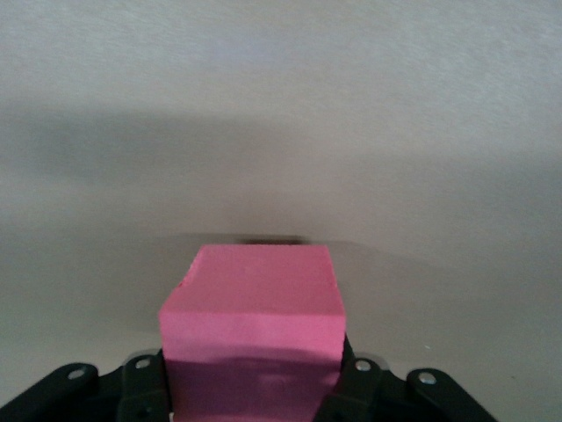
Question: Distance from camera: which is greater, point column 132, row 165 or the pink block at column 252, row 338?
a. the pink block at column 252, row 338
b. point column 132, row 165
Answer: b. point column 132, row 165

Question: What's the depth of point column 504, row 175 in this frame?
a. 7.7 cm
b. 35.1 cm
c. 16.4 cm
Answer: c. 16.4 cm

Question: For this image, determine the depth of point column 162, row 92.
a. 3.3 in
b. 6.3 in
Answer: b. 6.3 in

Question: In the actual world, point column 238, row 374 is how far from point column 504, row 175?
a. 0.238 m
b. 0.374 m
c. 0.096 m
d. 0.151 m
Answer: d. 0.151 m

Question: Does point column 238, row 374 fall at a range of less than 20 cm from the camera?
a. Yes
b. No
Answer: a. Yes

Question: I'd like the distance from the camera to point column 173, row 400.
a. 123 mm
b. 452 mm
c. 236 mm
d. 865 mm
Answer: a. 123 mm

